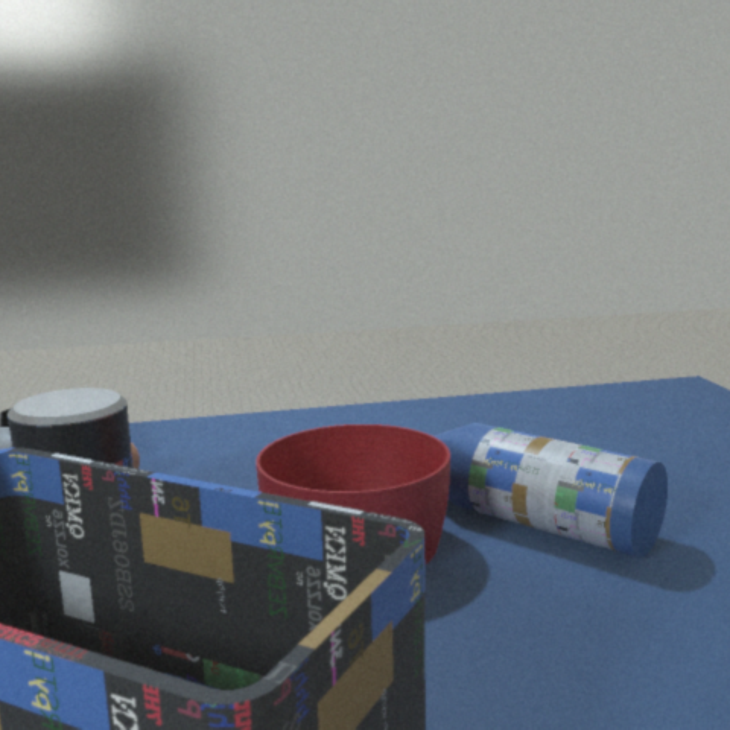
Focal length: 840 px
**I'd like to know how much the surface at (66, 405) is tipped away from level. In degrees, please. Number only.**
0

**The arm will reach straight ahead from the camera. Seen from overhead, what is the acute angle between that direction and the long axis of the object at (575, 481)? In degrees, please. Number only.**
50

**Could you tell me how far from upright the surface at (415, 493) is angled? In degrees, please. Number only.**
1

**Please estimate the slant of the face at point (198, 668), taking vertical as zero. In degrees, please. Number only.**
0

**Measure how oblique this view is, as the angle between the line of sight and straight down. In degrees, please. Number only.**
76

